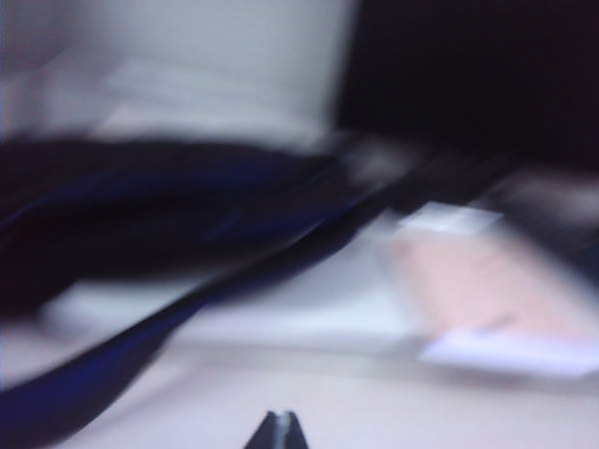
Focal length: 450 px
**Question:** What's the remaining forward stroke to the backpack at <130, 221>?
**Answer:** 24.2 cm.

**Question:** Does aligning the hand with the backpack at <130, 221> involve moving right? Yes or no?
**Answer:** No.

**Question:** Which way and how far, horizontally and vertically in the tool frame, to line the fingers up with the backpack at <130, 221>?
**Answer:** Left: 14.2 cm; down: 7.4 cm.

